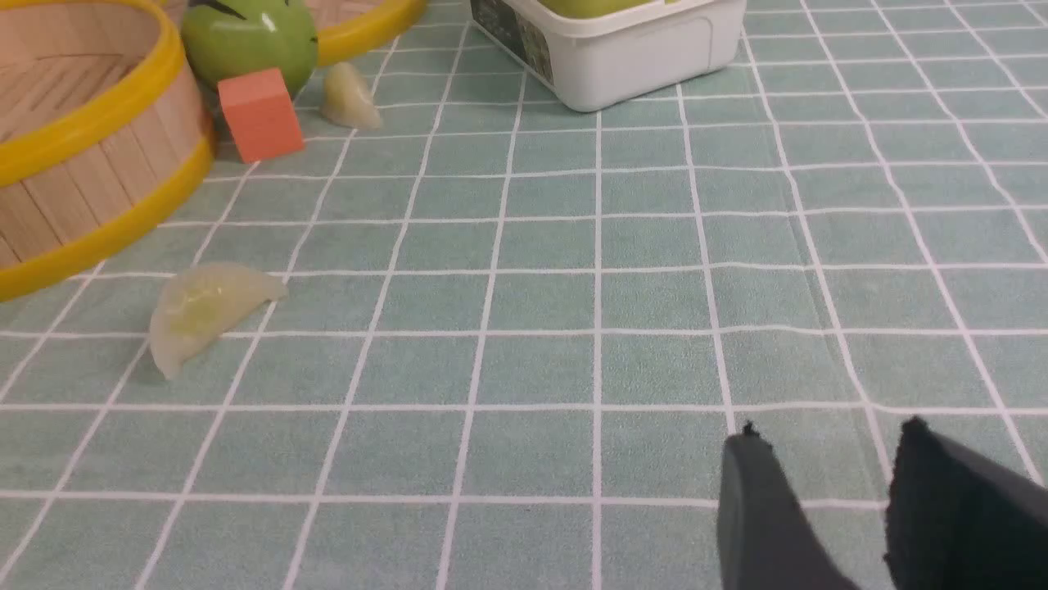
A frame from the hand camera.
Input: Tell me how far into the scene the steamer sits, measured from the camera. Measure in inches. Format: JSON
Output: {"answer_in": 14.0}
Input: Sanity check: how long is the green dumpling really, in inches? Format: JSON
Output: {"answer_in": 2.1}
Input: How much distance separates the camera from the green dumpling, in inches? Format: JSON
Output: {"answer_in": 12.2}
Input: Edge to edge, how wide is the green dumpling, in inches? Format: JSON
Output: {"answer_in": 1.2}
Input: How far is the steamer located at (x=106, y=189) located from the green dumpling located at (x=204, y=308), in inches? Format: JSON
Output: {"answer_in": 3.9}
